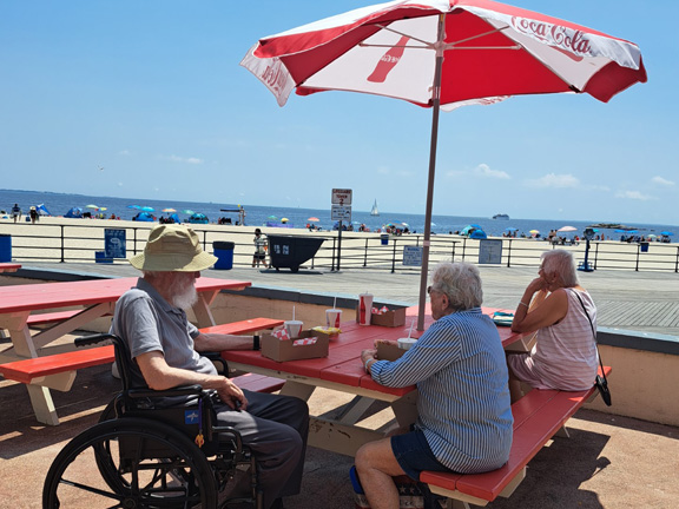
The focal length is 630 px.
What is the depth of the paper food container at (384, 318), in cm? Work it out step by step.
Opposite edges: (356, 317), (406, 317)
True span ≈ 33.5 cm
Span in pixels = 406 − 356 = 50 px
Depth = focal length × true span / span in pixels = 630 × 33.5 / 50 = 422.1 cm
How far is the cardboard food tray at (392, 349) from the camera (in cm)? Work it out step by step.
Opposite edges: (374, 347), (406, 351)
True span ≈ 15.5 cm
Span in pixels = √((406 − 374)² + (351 − 347)²) = 32 px
Depth = focal length × true span / span in pixels = 630 × 15.5 / 32 = 305.2 cm
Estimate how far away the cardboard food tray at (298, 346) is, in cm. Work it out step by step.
Opposite edges: (259, 349), (329, 343)
True span ≈ 35.2 cm
Span in pixels = √((329 − 259)² + (349 − 343)²) = 70 px
Depth = focal length × true span / span in pixels = 630 × 35.2 / 70 = 316.8 cm
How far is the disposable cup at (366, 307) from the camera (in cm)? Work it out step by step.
Opposite edges: (366, 293), (363, 325)
True span ≈ 22.1 cm
Span in pixels = √((366 − 363)² + (325 − 293)²) = 32 px
Depth = focal length × true span / span in pixels = 630 × 22.1 / 32 = 435.1 cm
